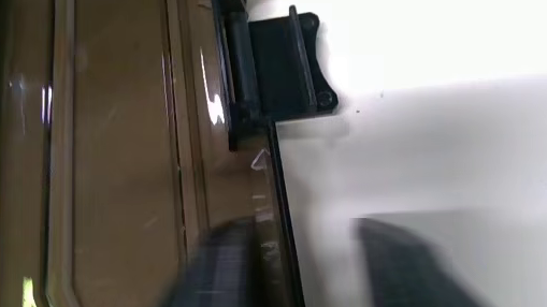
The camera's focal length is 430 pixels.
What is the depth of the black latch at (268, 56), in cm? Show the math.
True span ≈ 2.4 cm
Opposite edges: (221, 64), (315, 49)
Apparent span = √((315 − 221)² + (64 − 49)²) = 95 px
Distance = focal length × true span ÷ apparent span = 430 × 2.4 ÷ 95 = 10.9 cm
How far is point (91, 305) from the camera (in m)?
0.095
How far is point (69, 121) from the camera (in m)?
0.109
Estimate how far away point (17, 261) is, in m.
0.098
